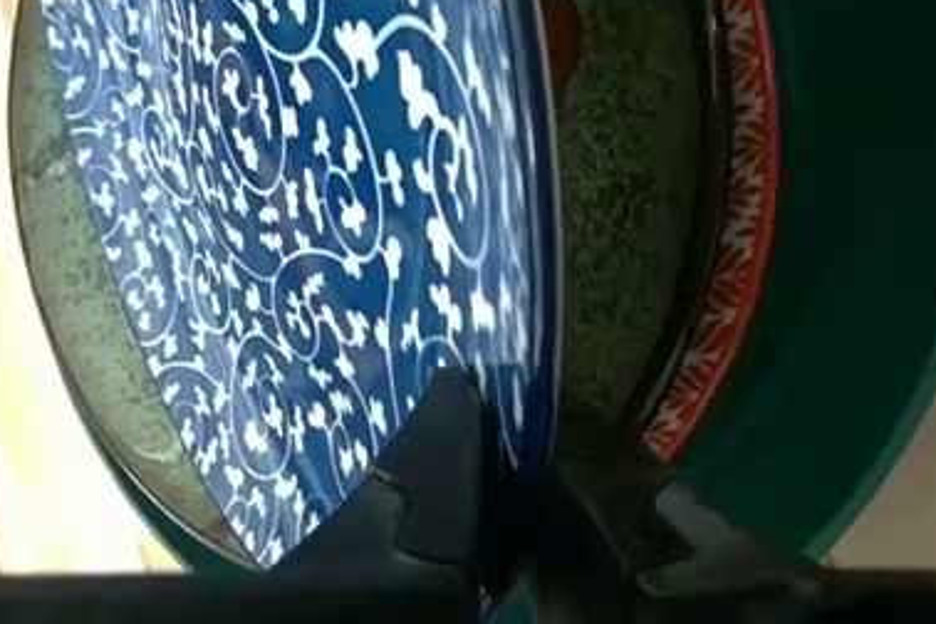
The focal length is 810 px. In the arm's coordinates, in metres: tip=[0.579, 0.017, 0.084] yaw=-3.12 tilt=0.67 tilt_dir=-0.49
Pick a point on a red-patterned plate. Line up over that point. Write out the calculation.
Red-patterned plate: at (744, 110)
Going straight down, the gripper lands at: (633, 357)
Error right in the picture ≈ 0.020 m
Error up in the picture ≈ 0.045 m
Picture right, in the arm's axes = (cos(yaw), sin(yaw)) = (cos(-3.12), sin(-3.12)) = (-1.000, -0.022)
Picture up, in the arm's axes = (-sin(yaw), cos(yaw)) = (0.022, -1.000)
Move = error right * picture right + error up * picture up = 0.020 * (-1.000, -0.022) + 0.045 * (0.022, -1.000) = (-0.019, -0.045) m
New position = tip + move = (0.579, 0.017) + (-0.019, -0.045) = (0.560, -0.028) m
Distance to move = sqrt((-0.019)^2 + (-0.045)^2) = 0.049 m
Lined up before the move (within 0.02 m)? 0.049 >= 0.02, so no
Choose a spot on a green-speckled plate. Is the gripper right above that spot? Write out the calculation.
Green-speckled plate: at (617, 184)
Going straight down, the gripper lands at: (633, 357)
Error right in the picture ≈ -0.003 m
Error up in the picture ≈ 0.033 m
Picture right, in the arm's axes = (cos(yaw), sin(yaw)) = (cos(-3.12), sin(-3.12)) = (-1.000, -0.022)
Picture up, in the arm's axes = (-sin(yaw), cos(yaw)) = (0.022, -1.000)
Move = error right * picture right + error up * picture up = -0.003 * (-1.000, -0.022) + 0.033 * (0.022, -1.000) = (0.004, -0.033) m
New position = tip + move = (0.579, 0.017) + (0.004, -0.033) = (0.583, -0.016) m
Distance to move = sqrt(0.004^2 + (-0.033)^2) = 0.033 m
Lined up (within 0.02 m)? 0.033 >= 0.02, so no
